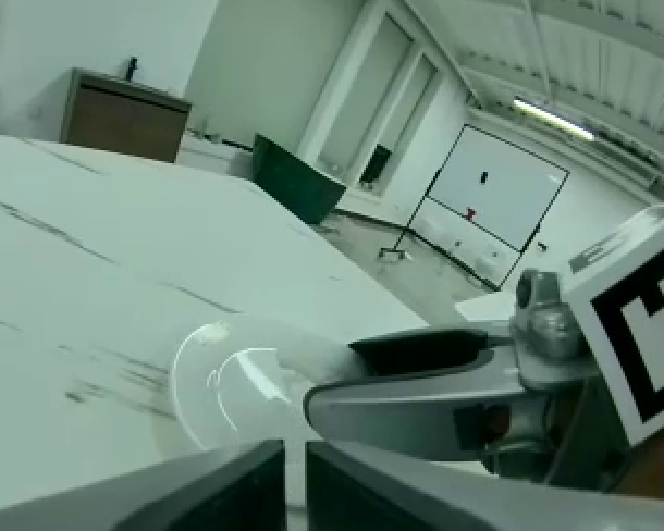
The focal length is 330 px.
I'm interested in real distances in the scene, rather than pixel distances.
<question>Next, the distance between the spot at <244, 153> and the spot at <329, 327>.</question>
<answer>321 cm</answer>
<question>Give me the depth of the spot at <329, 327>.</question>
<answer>33 cm</answer>
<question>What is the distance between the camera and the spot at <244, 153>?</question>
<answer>317 cm</answer>
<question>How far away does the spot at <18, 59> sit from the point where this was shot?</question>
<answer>141 cm</answer>
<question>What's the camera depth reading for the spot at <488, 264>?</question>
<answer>445 cm</answer>
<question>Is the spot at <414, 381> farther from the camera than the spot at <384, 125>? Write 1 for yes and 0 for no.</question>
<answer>0</answer>
